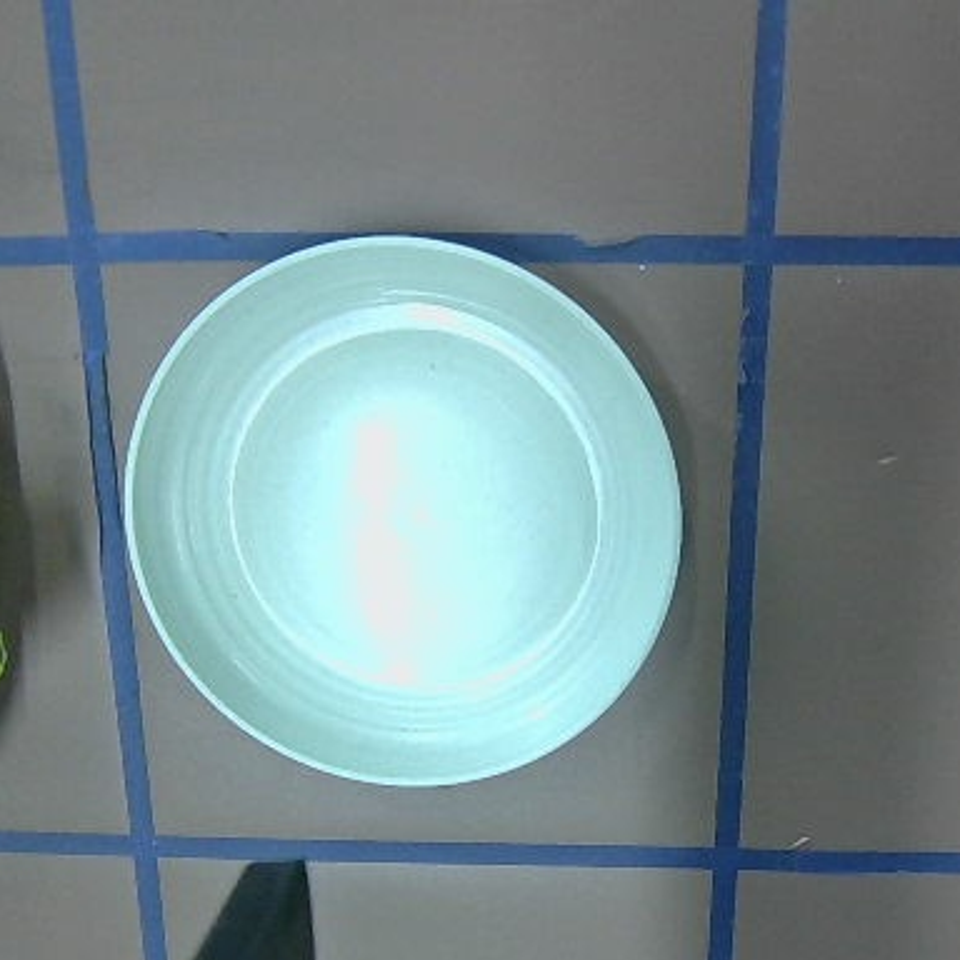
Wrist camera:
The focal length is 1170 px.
Does a 260 mm opening suffice to grasp the pale mint plate across its width?
=> yes
Depth reading at the pale mint plate?
=> 428 mm
